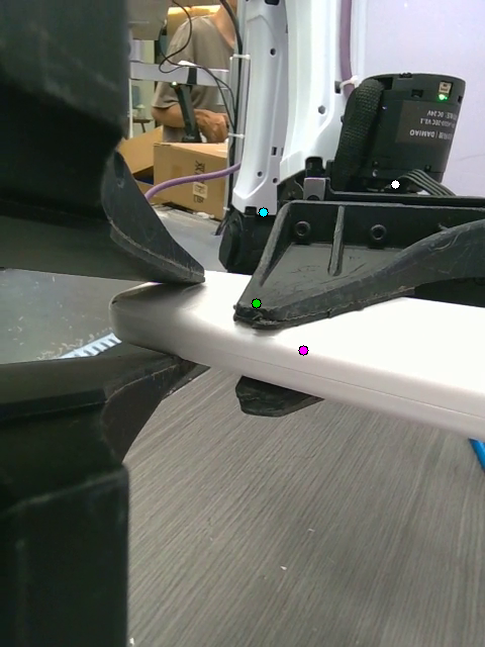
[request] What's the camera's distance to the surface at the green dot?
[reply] The surface at the green dot sits about 10.6 cm away.
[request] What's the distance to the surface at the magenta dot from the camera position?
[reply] Depth: 9.8 cm.
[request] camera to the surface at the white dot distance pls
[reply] It's about 21.9 cm away.
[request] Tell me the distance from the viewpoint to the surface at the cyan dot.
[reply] That's 43.1 cm.
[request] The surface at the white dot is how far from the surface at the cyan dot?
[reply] About 22.5 cm apart.
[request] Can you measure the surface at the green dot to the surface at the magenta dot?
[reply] 1.9 cm or so.
